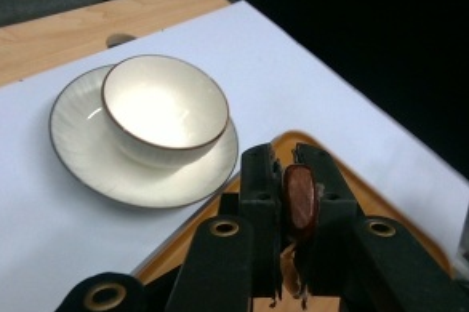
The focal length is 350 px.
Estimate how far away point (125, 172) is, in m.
0.329
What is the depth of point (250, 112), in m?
0.457
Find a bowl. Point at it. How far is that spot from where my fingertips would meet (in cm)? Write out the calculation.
Where the fingertips would meet: at (279, 186), depth ≈ 11.4 cm
Bowl: at (164, 100), depth ≈ 35.5 cm
Forward = object depth - fingertip depth = 35.5 - 11.4 = 24.1 cm
Right of the fingertips ≈ -9.7 cm
Down from the fingertips ≈ -7.2 cm
Straight-line distance = √(forward² + right² + down²) = √(24.1² + (-9.7)² + (-7.2)²) = 27.0 cm
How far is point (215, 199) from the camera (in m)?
0.351
